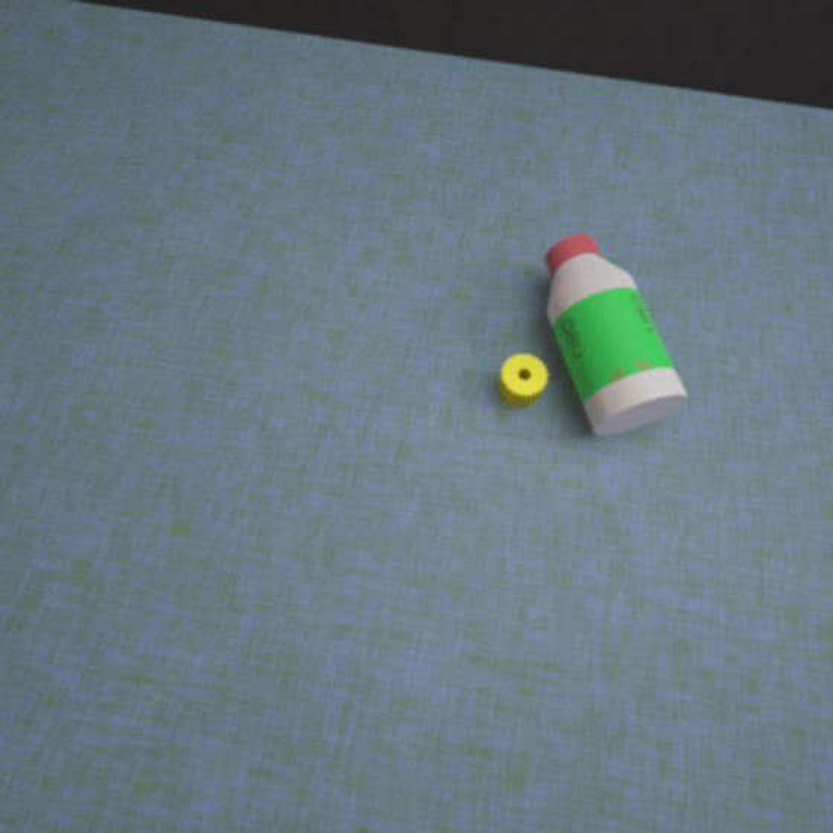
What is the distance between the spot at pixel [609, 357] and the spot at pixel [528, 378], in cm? 5 cm
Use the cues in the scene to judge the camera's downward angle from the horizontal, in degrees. 69°
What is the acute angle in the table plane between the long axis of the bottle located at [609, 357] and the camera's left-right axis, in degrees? 75°
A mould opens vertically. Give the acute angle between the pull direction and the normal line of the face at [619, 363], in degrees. 24°
